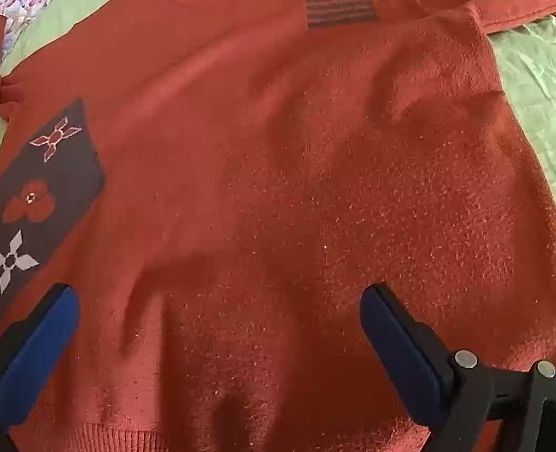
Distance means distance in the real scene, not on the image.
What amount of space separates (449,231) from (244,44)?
22.2 centimetres

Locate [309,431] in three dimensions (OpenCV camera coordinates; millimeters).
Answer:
(16, 81, 115)

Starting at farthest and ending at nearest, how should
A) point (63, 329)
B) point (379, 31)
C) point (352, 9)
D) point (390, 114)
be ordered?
1. point (352, 9)
2. point (379, 31)
3. point (390, 114)
4. point (63, 329)

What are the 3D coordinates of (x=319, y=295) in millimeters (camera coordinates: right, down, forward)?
(19, 30, 145)

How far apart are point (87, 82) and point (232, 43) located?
14.8 centimetres

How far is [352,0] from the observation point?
10.28 inches

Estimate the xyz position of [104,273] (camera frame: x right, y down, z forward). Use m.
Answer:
(-0.095, 0.029, 0.169)

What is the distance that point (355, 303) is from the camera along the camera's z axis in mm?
139

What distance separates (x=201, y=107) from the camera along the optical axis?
228mm

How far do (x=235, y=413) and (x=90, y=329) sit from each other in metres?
0.088

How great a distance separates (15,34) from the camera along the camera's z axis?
427 mm

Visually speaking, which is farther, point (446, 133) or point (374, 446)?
point (446, 133)

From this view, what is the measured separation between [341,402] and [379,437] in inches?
0.88

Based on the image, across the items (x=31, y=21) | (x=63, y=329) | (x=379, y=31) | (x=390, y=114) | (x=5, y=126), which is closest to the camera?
(x=63, y=329)

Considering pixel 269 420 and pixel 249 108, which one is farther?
pixel 249 108

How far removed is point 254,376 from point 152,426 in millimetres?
56

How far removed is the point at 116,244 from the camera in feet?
0.586

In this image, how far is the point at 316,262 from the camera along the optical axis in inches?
6.05

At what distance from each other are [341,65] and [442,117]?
79 mm

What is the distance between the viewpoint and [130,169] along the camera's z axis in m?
0.208

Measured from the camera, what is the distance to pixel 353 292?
0.464 ft

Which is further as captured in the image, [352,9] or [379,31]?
[352,9]

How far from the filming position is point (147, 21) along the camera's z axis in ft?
0.972
